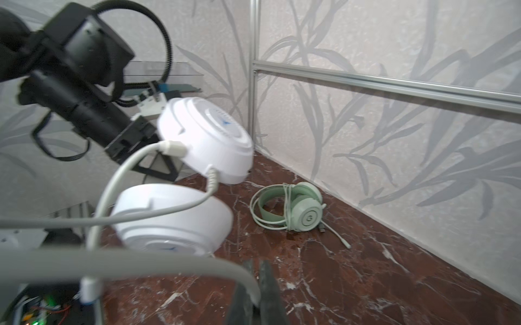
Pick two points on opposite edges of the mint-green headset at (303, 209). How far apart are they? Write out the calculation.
Actual size: about 14.5 cm
Edges: (298, 231), (310, 183)
Apparent size = sqrt((310 - 298)^2 + (231 - 183)^2) = 49 px
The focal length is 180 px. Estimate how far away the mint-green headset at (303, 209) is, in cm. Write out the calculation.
Depth = focal length * actual size / apparent size = 180 * 14.5 / 49 = 53.3 cm
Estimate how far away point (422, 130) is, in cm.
48.8
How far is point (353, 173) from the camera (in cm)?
66.3
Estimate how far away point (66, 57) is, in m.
0.22
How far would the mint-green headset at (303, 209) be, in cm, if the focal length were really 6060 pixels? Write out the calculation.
Depth = focal length * actual size / apparent size = 6060 * 14.5 / 49 = 1793.3 cm
